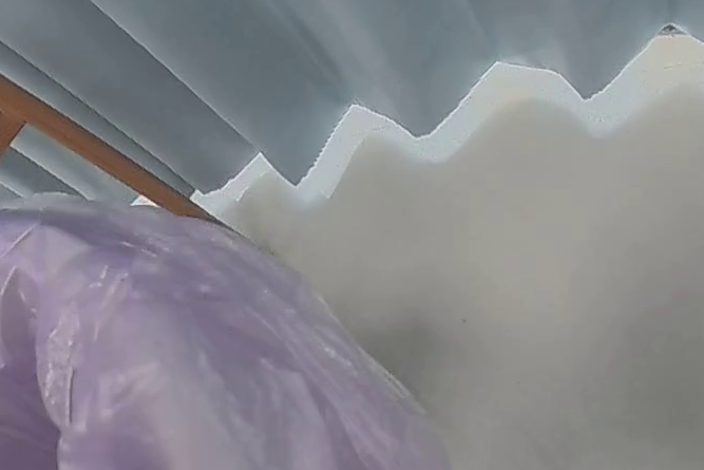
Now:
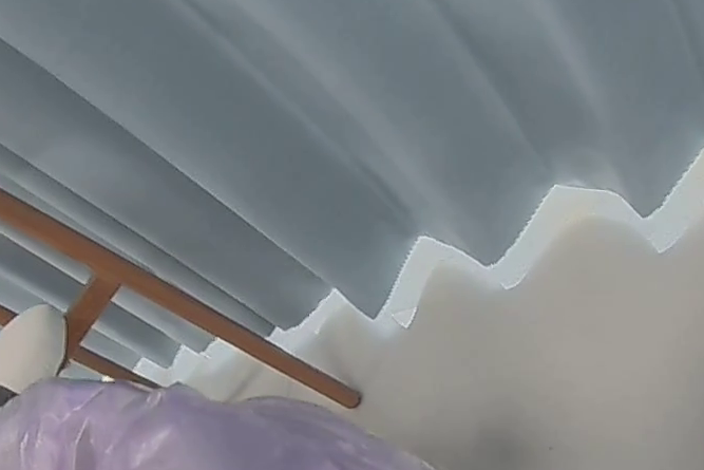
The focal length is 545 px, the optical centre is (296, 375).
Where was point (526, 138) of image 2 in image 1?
[472, 8]
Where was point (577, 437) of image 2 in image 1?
[493, 315]
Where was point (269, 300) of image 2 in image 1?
[189, 159]
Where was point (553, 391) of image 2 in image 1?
[473, 267]
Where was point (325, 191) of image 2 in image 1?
[254, 43]
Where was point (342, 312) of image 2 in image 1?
[265, 177]
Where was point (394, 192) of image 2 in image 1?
[327, 53]
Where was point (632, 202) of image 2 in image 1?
[575, 83]
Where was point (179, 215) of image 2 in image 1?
[98, 62]
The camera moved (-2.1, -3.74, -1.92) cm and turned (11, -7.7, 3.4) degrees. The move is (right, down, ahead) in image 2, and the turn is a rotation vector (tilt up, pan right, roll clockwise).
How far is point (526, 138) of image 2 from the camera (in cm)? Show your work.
Same point in image 1: (472, 8)
Lens distortion: too large to triangulate
Depth by eye ≈ 56.2 cm
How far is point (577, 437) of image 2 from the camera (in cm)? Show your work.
Same point in image 1: (493, 315)
Lens distortion: too large to triangulate
Depth by eye ≈ 50.9 cm
